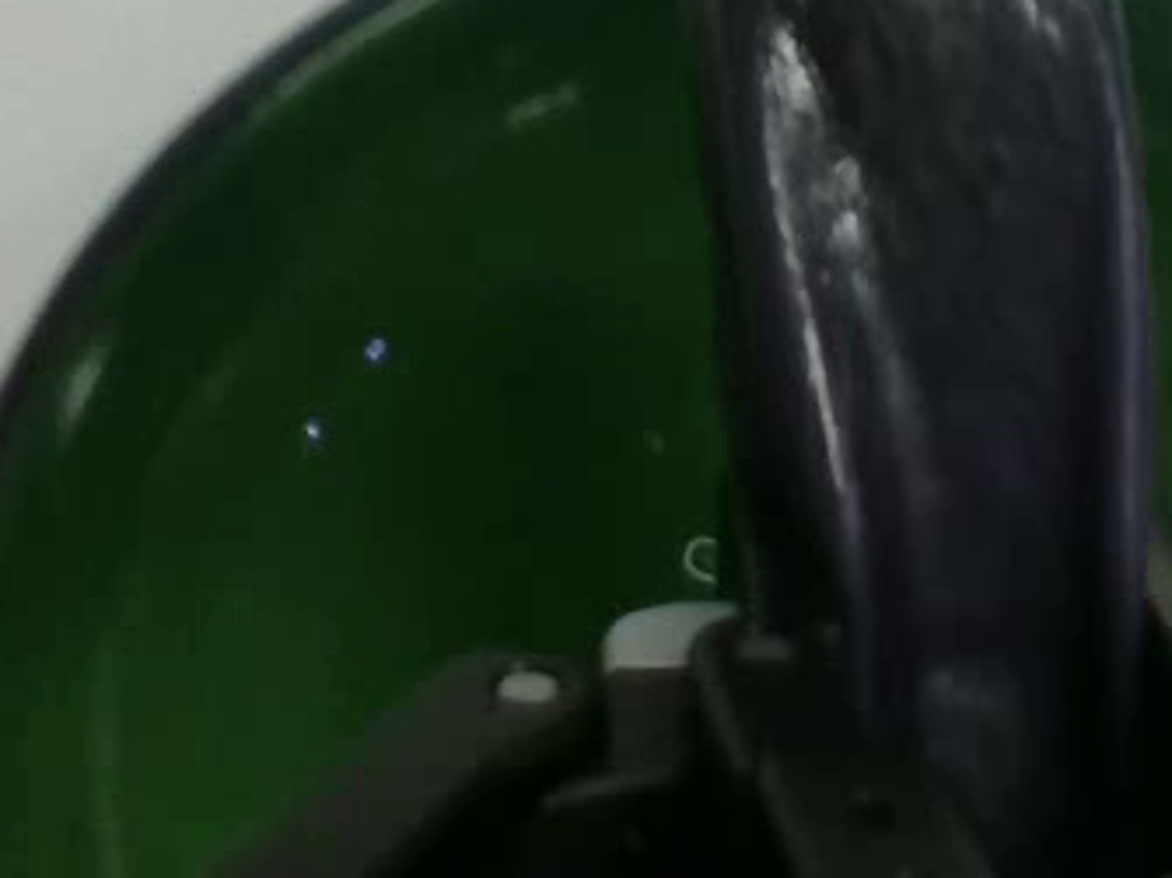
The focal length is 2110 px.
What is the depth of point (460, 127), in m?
0.281
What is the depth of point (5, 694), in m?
0.257
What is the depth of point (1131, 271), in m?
0.159
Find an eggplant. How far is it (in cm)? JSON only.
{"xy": [932, 313], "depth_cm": 15.5}
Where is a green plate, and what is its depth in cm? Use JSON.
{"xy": [344, 526], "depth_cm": 28.1}
